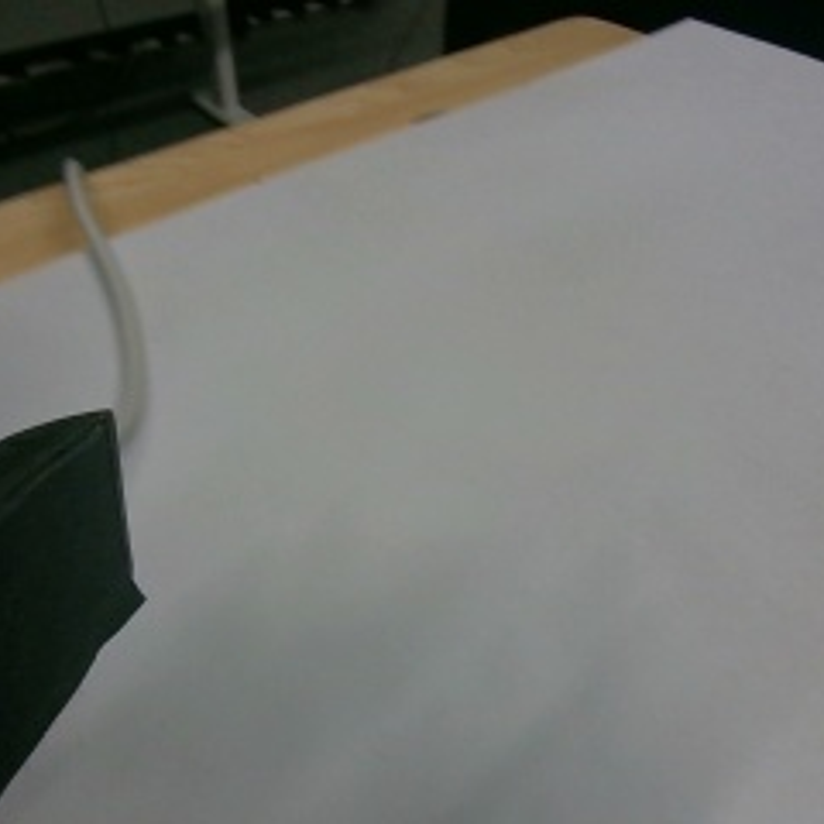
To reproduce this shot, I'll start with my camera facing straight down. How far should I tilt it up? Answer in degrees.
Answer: 44°
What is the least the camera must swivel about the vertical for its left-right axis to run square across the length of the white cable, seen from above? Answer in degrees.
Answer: 25°
